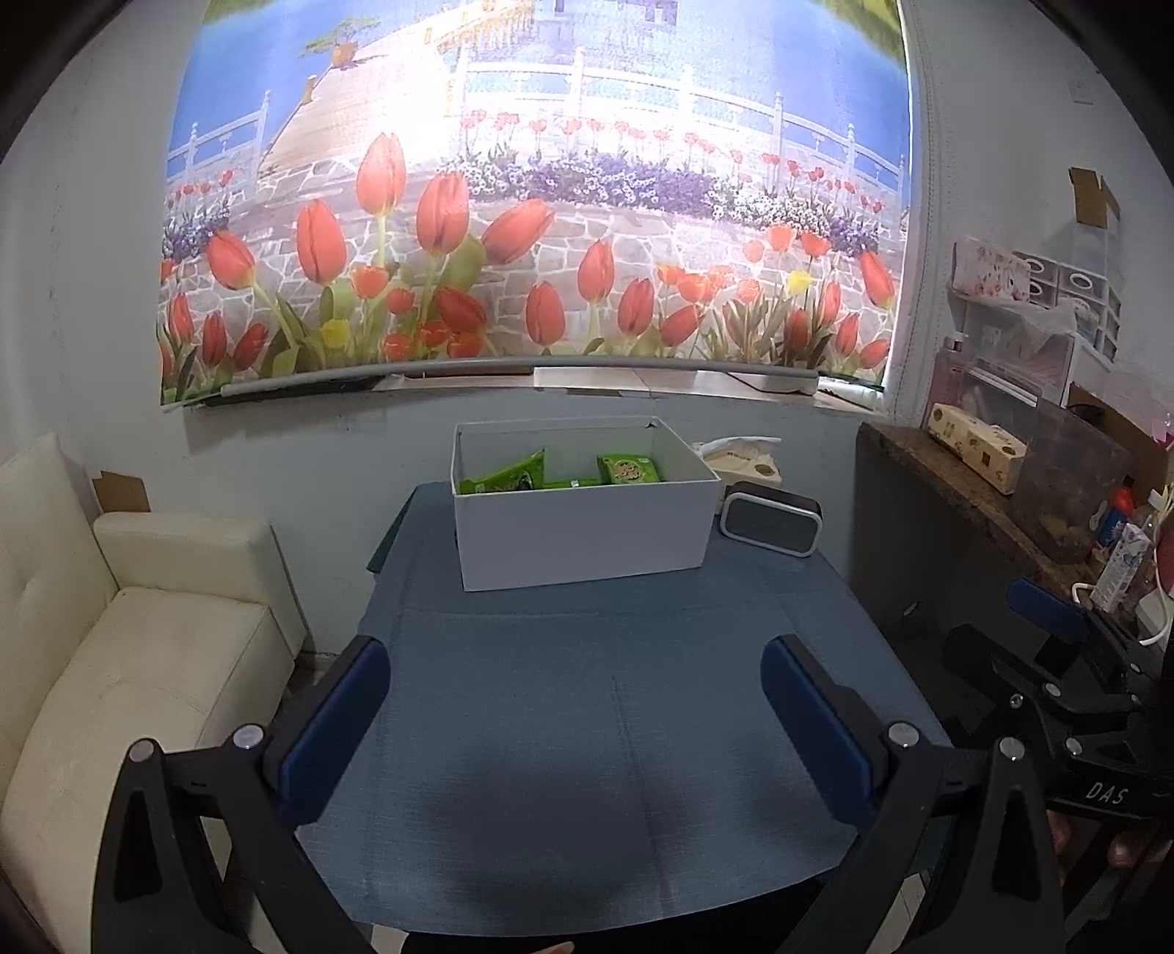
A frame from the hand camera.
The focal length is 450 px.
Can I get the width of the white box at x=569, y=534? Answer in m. Looks like 0.283 m.
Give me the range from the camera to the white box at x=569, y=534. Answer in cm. Close to 46.7 cm.
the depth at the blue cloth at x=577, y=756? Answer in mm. Around 315 mm.
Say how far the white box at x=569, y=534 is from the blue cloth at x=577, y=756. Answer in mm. Just about 226 mm.
